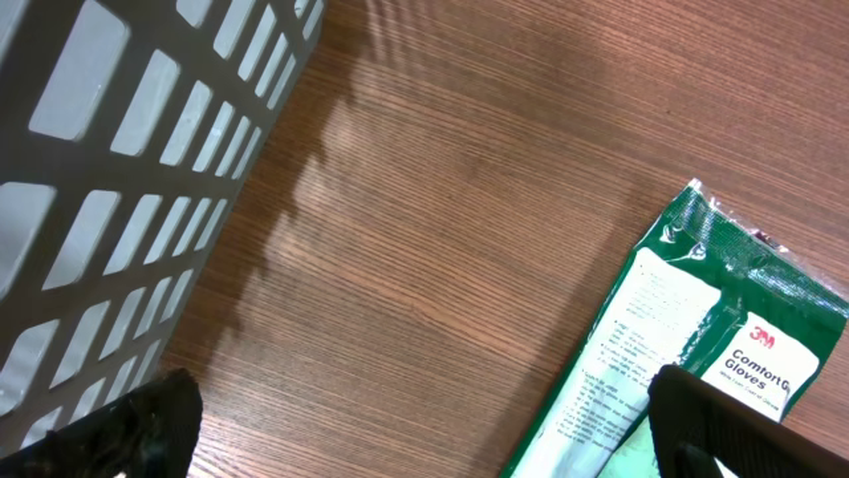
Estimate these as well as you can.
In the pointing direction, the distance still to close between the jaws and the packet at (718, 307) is 0.13 meters.
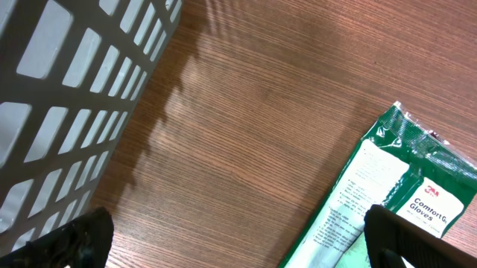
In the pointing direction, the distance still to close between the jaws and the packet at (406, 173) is 0.13 meters.
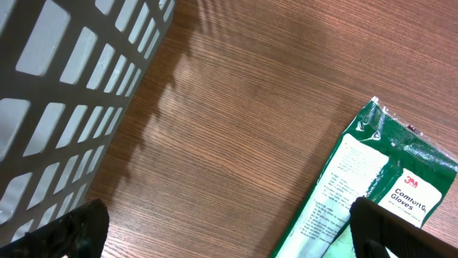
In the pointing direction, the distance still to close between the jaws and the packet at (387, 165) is 0.13 meters.
